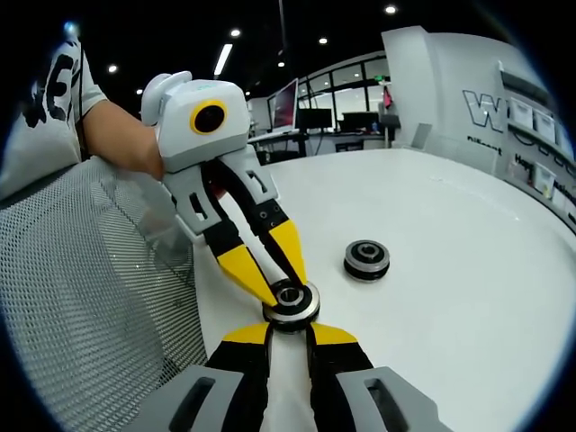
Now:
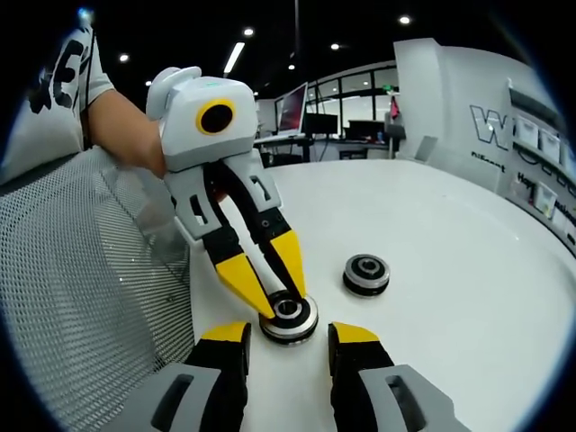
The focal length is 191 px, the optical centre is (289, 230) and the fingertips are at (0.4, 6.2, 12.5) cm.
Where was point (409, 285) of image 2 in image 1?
[409, 269]
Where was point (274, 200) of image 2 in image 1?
[271, 192]
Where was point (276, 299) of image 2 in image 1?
[279, 287]
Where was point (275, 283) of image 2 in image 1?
[277, 272]
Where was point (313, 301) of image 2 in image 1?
[315, 288]
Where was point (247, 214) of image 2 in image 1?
[246, 208]
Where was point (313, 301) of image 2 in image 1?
[315, 287]
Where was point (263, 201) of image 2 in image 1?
[260, 193]
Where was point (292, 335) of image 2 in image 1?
[295, 322]
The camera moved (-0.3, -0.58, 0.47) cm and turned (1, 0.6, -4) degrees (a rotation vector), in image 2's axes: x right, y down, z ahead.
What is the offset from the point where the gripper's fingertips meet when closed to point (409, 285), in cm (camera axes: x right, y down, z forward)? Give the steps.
Match in image 1: (409, 269)
Lens distortion: too large to triangulate
Depth by eye ~ 15.2 cm
Right of the camera ~ 11.6 cm
Down from the camera ~ 5.3 cm
Offset = (right, down, depth) - fingertips = (11.6, 5.3, 15.2) - (0.4, 6.2, 12.5) = (11.2, -0.9, 2.7) cm
If I closed now, would that point be between the fingertips? no
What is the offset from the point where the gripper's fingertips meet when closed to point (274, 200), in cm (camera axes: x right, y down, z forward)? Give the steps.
Match in image 1: (271, 192)
Lens distortion: small
Without the rotation = (271, 192) rotated by (-1, -0.6, 4) degrees = (272, 194)
Shift in y = 194 - 200 = -6 px, too small to triangulate
Depth by eye ~ 14.2 cm
Right of the camera = (x - centre x) * depth / focal length = (274 - 289) * 14.2 / 191 = -1.1 cm
Down from the camera = (y - centre y) * depth / focal length = (200 - 230) * 14.2 / 191 = -2.2 cm
Offset = (right, down, depth) - fingertips = (-1.1, -2.2, 14.2) - (0.4, 6.2, 12.5) = (-1.5, -8.4, 1.7) cm
If I closed now, would that point be between the fingertips? no
